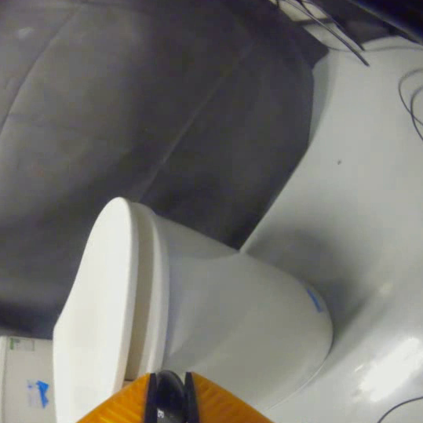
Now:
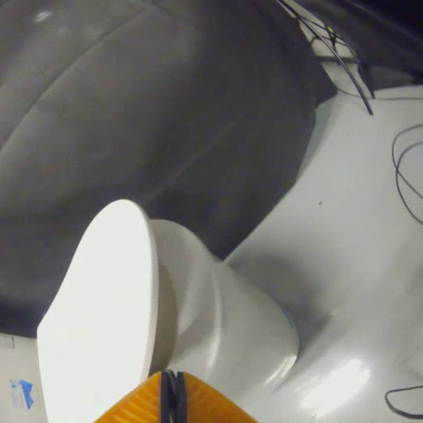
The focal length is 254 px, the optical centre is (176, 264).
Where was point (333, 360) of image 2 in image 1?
[374, 347]
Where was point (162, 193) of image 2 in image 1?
[158, 176]
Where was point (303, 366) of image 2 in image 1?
[341, 355]
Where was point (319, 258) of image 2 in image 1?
[348, 226]
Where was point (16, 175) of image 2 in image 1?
[11, 185]
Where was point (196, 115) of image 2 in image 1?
[168, 90]
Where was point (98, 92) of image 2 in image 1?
[60, 92]
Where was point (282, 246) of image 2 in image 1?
[304, 216]
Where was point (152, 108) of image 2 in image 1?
[119, 93]
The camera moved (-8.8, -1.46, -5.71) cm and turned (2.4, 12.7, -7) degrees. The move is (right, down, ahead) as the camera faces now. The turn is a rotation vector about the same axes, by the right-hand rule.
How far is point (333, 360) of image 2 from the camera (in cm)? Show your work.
In image 1: (374, 347)
Lens distortion: too large to triangulate
Depth ≈ 38.2 cm
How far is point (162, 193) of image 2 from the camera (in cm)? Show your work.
In image 1: (158, 176)
Lens distortion: too large to triangulate
Depth ≈ 54.9 cm
